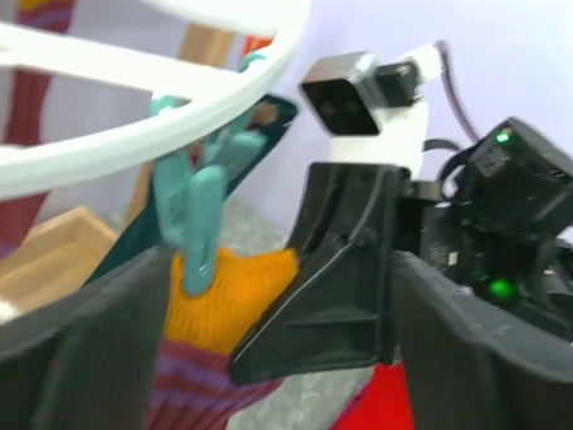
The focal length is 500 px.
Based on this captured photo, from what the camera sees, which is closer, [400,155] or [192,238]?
[192,238]

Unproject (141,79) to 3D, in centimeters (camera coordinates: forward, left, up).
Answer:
(19.4, 5.7, 5.3)

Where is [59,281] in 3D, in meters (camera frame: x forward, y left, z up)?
(0.666, 0.301, -0.088)

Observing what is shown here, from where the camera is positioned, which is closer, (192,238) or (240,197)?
(192,238)

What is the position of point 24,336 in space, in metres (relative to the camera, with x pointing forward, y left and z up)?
(0.084, 0.043, -0.020)

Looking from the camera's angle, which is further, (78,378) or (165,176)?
(165,176)

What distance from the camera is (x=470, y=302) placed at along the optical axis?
101mm

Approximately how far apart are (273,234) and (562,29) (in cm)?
57.5

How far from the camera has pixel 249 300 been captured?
221mm

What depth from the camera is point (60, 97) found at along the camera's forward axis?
0.561 meters

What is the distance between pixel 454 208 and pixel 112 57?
0.209m

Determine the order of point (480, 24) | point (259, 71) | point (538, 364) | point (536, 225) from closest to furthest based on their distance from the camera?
point (538, 364)
point (259, 71)
point (536, 225)
point (480, 24)

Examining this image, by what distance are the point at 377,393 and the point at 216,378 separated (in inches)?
20.89

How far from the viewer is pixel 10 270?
2.103 feet

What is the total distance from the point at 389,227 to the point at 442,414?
0.160 m

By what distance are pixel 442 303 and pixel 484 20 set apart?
0.720 metres

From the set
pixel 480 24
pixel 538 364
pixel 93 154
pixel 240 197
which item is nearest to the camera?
pixel 538 364

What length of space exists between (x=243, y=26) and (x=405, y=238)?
0.137 meters

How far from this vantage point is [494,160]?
287 mm

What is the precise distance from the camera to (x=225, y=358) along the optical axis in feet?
0.715

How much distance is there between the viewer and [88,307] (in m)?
0.099

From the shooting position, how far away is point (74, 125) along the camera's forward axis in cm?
61.4

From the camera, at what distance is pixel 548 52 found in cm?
67.9
